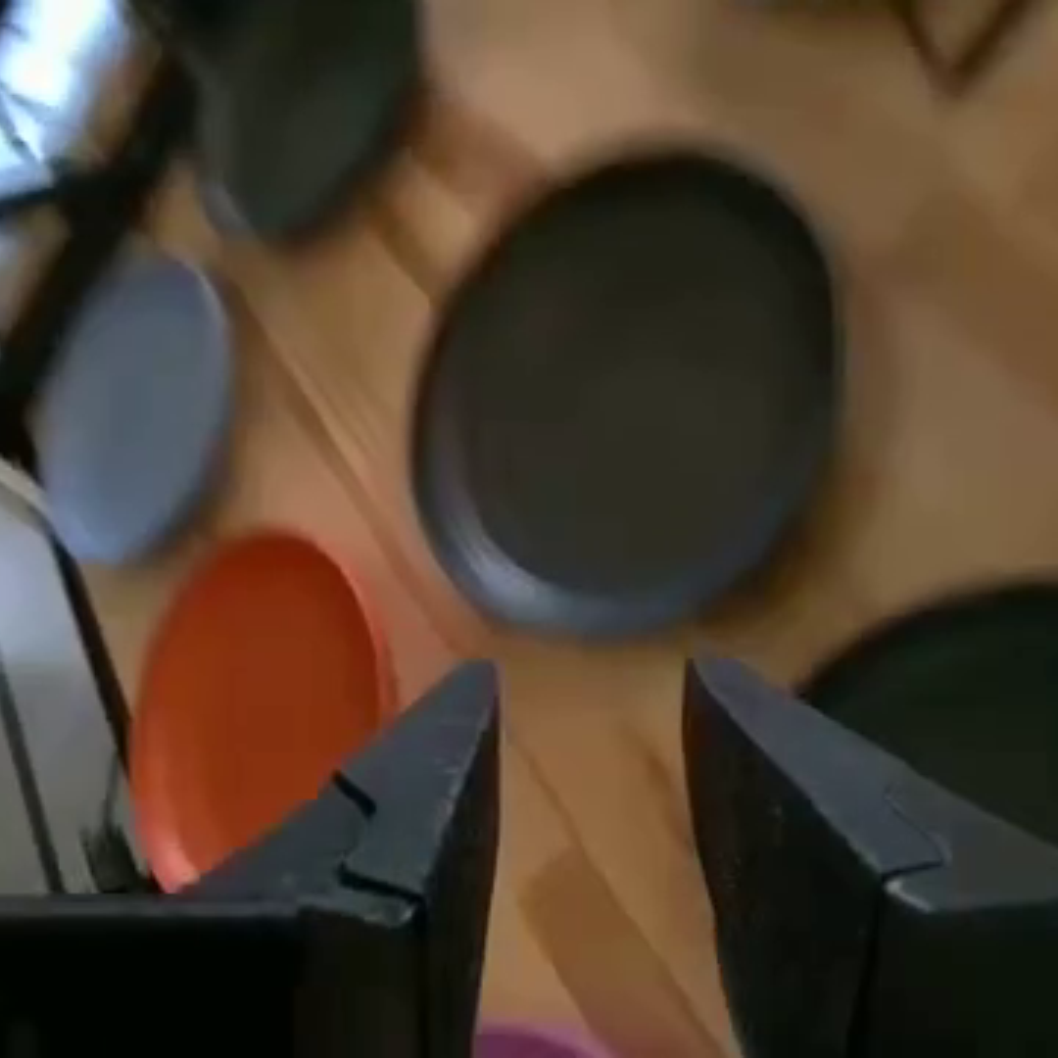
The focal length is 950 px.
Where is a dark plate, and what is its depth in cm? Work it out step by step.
Pixel: (621, 442)
Edges: (613, 632), (641, 157)
Span in the image = sqrt((641 - 613)^2 + (632 - 157)^2) = 476 px
Real span ≈ 18.8 cm
Depth = focal length * real span / span in the image = 950 * 18.8 / 476 = 37.5 cm
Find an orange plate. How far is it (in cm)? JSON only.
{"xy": [268, 686], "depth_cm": 49.3}
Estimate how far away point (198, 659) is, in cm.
52.2
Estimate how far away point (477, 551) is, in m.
0.406
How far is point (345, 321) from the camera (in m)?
0.512
